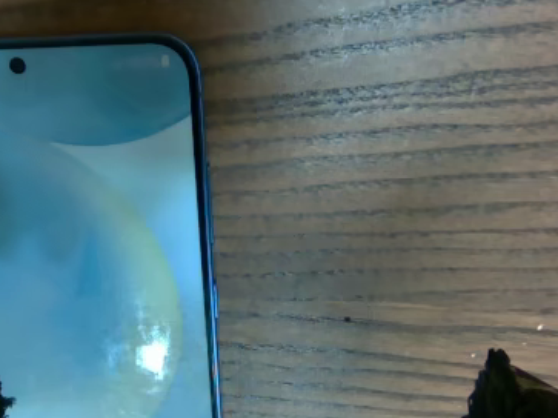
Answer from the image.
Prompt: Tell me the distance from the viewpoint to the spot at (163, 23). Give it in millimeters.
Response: ~109 mm

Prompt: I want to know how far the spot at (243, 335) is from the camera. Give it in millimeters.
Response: ~135 mm

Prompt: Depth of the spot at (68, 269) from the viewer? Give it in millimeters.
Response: ~116 mm

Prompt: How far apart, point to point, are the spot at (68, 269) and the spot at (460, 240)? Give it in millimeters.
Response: ~98 mm

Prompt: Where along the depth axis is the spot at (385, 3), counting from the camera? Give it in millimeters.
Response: ~112 mm

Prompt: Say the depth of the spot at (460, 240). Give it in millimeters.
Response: ~132 mm

